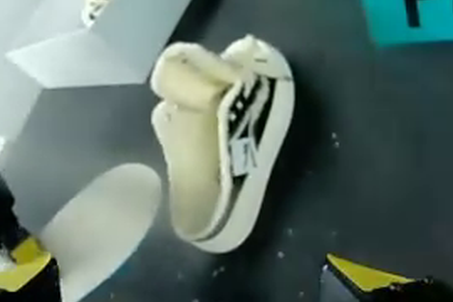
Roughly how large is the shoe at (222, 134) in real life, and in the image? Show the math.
True size ~ 19.7 cm
Opposite edges: (222, 54), (222, 252)
Size in pixels = 252 - 54 = 198 px
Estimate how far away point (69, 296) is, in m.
0.25
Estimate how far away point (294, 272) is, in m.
0.31
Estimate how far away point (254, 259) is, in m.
0.34
